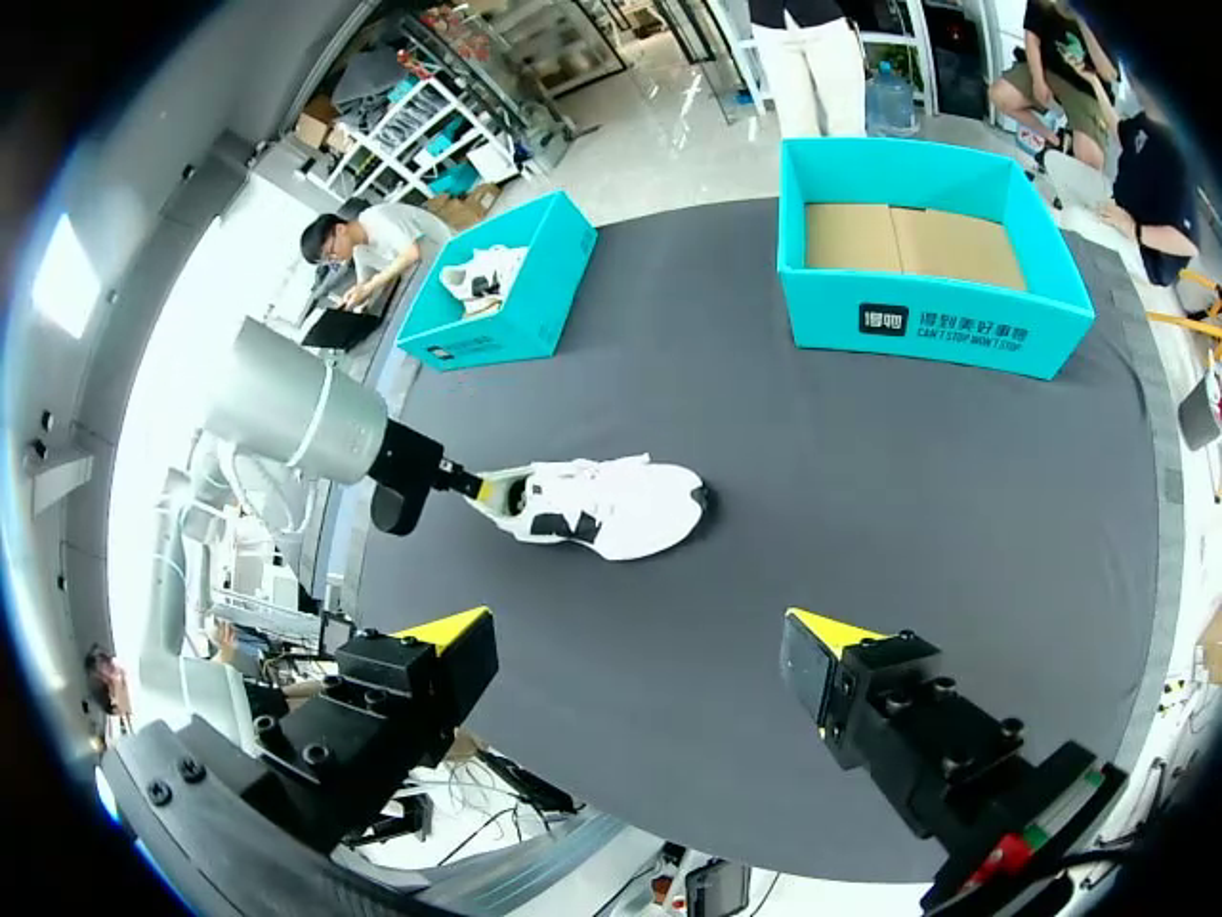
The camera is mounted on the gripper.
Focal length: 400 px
How wide is the shoe located at (x=631, y=507) from the gripper's point of view? Tell me briefly.
Answer:
About 4.2 in.
